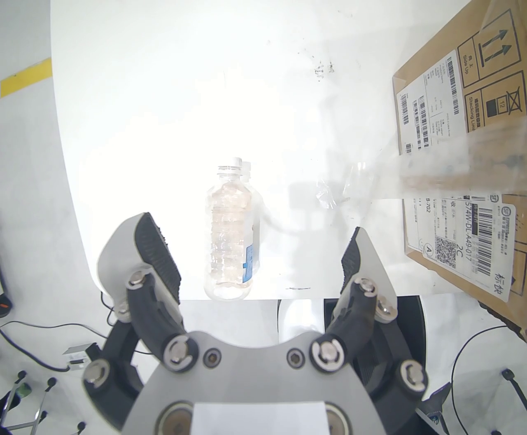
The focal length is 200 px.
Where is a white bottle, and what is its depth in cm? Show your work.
Pixel: (229, 204)
Endpoints: (228, 300), (231, 159)
Size in the image = √((231 - 228)² + (300 - 159)²) = 141 px
Actual size ≈ 17.6 cm
Distance = focal length × actual size / size in the image = 200 × 17.6 / 141 = 25.0 cm
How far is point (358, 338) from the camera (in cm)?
6.6
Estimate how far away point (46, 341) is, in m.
1.207
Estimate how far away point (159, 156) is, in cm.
28.7
